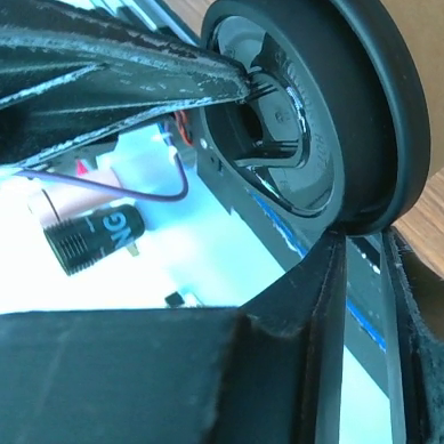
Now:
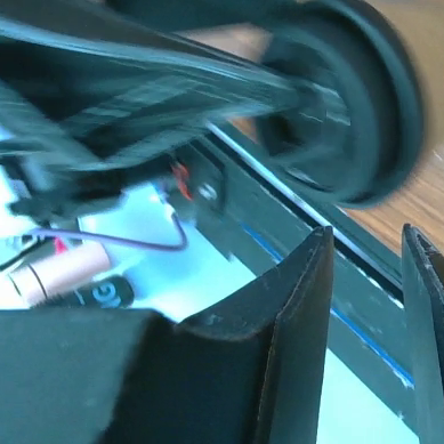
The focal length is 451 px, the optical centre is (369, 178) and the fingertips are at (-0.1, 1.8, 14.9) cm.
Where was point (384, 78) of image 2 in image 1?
[367, 78]
